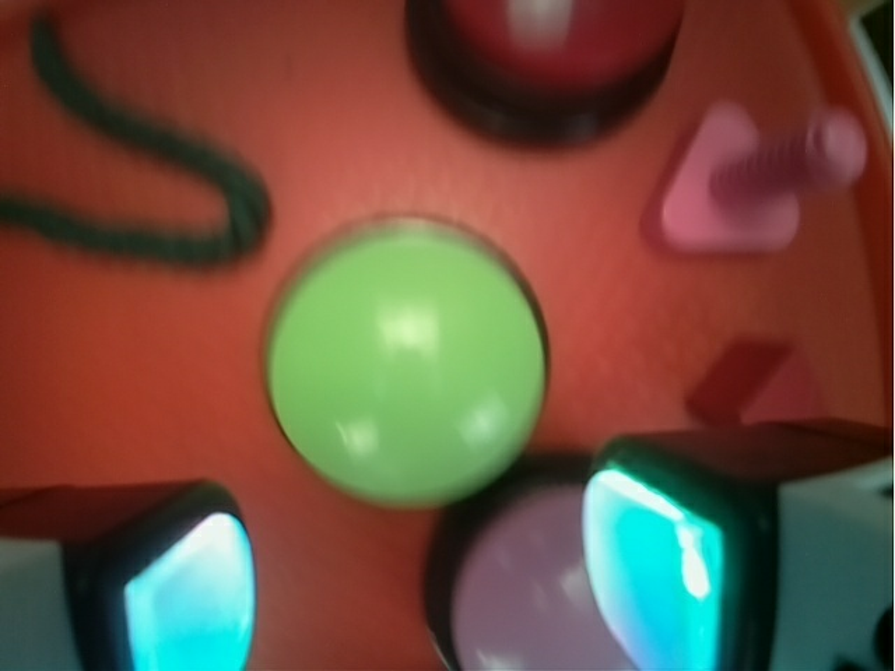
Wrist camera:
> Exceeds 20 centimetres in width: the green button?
Nope
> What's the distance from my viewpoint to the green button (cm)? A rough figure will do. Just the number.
12
